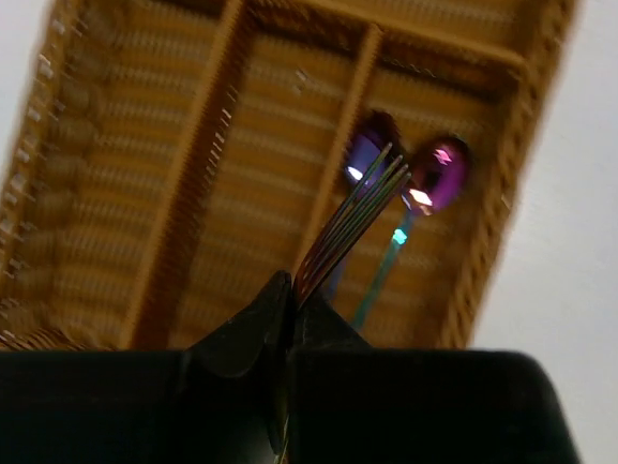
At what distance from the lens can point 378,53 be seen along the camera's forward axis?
0.799ft

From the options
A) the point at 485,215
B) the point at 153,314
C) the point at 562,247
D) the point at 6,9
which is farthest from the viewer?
the point at 6,9

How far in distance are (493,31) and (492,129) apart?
6.9cm

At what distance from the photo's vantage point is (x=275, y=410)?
94 millimetres

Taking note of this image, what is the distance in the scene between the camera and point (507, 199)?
233mm

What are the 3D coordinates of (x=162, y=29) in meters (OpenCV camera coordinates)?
(-0.104, -0.144, 0.298)

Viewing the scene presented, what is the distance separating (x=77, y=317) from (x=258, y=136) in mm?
189

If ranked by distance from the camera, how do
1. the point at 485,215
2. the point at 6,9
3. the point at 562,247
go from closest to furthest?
1. the point at 485,215
2. the point at 562,247
3. the point at 6,9

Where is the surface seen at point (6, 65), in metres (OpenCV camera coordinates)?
(-0.229, -0.126, 0.318)

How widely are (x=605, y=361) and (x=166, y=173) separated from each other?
0.337 m

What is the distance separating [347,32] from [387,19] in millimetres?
28

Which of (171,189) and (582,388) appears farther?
(582,388)

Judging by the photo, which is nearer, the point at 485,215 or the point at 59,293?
the point at 485,215

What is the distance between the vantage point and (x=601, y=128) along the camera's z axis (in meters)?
0.286

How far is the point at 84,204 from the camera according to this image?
1.002ft

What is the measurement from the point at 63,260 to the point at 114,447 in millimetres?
322

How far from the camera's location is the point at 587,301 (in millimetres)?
289

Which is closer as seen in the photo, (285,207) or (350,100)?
(350,100)

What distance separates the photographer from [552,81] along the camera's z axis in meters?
0.230

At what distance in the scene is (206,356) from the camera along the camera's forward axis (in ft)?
0.249

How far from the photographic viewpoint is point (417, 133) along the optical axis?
0.944 ft

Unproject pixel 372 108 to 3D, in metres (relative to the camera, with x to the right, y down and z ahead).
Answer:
(0.043, -0.084, 0.289)

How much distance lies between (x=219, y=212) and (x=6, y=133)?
17.8cm
